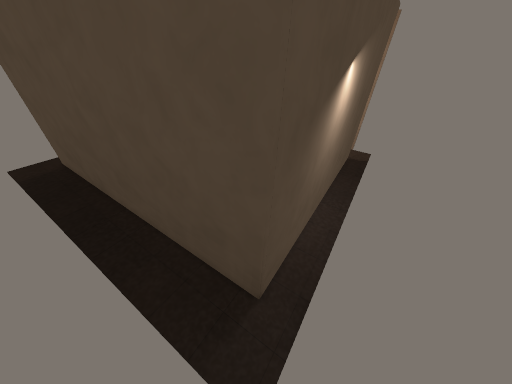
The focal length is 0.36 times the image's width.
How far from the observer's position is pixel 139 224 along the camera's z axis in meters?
2.487

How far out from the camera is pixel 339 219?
8.772 ft

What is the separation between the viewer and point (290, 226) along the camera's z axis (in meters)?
1.818

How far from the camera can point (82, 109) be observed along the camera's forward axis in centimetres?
190.4

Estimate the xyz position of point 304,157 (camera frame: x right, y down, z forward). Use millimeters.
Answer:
(353, -251, 1412)

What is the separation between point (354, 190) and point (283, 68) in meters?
2.972

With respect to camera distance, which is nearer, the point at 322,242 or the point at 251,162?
the point at 251,162

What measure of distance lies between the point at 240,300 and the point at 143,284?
94.9 centimetres

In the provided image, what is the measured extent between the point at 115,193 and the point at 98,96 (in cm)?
149.7

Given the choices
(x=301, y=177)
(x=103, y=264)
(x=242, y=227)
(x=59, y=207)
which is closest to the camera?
(x=242, y=227)

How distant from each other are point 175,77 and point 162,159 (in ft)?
2.219

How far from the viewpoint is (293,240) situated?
220.1 centimetres

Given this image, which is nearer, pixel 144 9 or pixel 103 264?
pixel 144 9

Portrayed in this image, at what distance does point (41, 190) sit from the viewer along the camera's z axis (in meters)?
2.992

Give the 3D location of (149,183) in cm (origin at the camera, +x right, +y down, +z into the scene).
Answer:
(-102.9, -8.2, 187.7)

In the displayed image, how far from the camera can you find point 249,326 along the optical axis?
5.281ft

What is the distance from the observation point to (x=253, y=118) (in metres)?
0.882

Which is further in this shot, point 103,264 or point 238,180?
point 103,264

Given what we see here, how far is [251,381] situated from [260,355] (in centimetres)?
15.6

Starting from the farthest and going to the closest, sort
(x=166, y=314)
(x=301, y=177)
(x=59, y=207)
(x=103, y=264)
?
(x=59, y=207), (x=103, y=264), (x=166, y=314), (x=301, y=177)

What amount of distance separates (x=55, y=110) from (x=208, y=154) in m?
2.588

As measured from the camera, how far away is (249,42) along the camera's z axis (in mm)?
731

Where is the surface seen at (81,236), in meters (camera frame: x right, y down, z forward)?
(-2.071, 0.528, 2.305)
